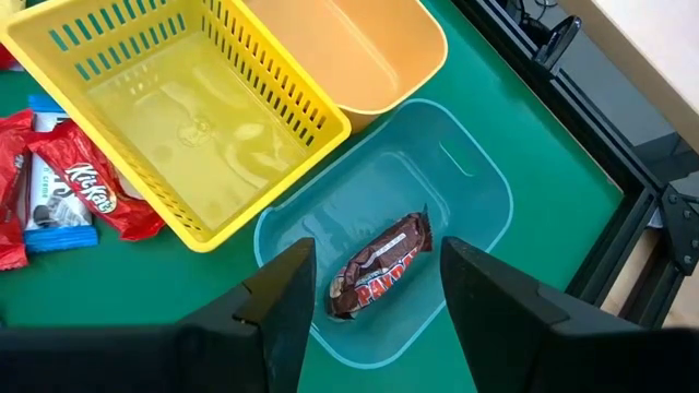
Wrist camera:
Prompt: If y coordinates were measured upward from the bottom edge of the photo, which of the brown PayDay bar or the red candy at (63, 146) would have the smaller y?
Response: the brown PayDay bar

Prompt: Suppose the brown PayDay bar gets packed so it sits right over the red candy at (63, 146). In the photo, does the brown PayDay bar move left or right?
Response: left

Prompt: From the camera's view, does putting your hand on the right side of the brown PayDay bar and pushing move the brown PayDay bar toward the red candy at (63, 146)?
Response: yes

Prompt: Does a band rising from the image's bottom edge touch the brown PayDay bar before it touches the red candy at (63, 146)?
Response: yes

